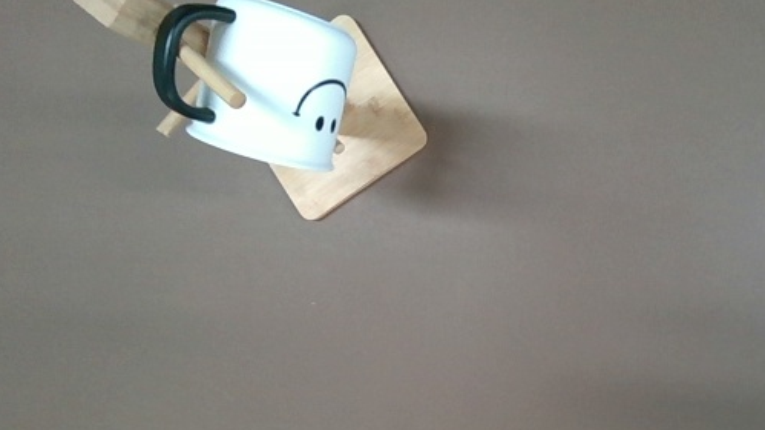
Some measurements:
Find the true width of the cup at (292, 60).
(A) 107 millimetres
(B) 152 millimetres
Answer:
A
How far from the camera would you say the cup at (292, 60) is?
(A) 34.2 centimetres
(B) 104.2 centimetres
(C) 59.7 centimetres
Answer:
A
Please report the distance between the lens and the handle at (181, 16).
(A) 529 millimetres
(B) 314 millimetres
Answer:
B
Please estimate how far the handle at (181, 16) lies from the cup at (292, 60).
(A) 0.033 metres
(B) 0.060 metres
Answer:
B
